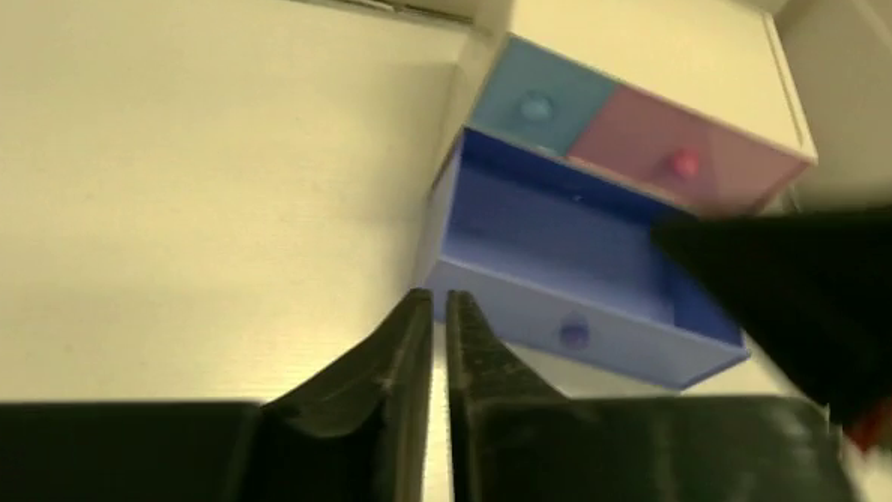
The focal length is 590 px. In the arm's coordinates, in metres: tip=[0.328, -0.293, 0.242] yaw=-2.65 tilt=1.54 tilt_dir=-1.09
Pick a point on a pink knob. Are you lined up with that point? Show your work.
Pink knob: pixel (687, 161)
Spot straight below the gripper: (296, 499)
Offset right in the image ~ 0.211 m
Offset up in the image ~ 0.208 m
Image right, in the arm's axes = (cos(yaw), sin(yaw)) = (cos(-2.65), sin(-2.65)) = (-0.882, -0.472)
Image up, in the arm's axes = (-sin(yaw), cos(yaw)) = (0.472, -0.882)
Move = offset right * image right + offset up * image up = 0.211 * (-0.882, -0.472) + 0.208 * (0.472, -0.882) = (-0.088, -0.283) m
Goal = tip + move = (0.328, -0.293) + (-0.088, -0.283) = (0.240, -0.576) m
Distance to move = sqrt((-0.088)**2 + (-0.283)**2) = 0.296 m
Lined up (within 0.02 m)? 0.296 >= 0.02, so no
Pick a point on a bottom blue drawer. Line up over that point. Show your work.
Bottom blue drawer: pixel (553, 251)
Spot straight below the gripper: (296, 499)
Offset right in the image ~ 0.172 m
Offset up in the image ~ 0.202 m
Image right, in the arm's axes = (cos(yaw), sin(yaw)) = (cos(-2.65), sin(-2.65)) = (-0.882, -0.472)
Image up, in the arm's axes = (-sin(yaw), cos(yaw)) = (0.472, -0.882)
Move = offset right * image right + offset up * image up = 0.172 * (-0.882, -0.472) + 0.202 * (0.472, -0.882) = (-0.056, -0.259) m
Goal = tip + move = (0.328, -0.293) + (-0.056, -0.259) = (0.272, -0.552) m
Distance to move = sqrt((-0.056)**2 + (-0.259)**2) = 0.265 m
Lined up to begin with (within 0.02 m)? 0.265 >= 0.02, so no
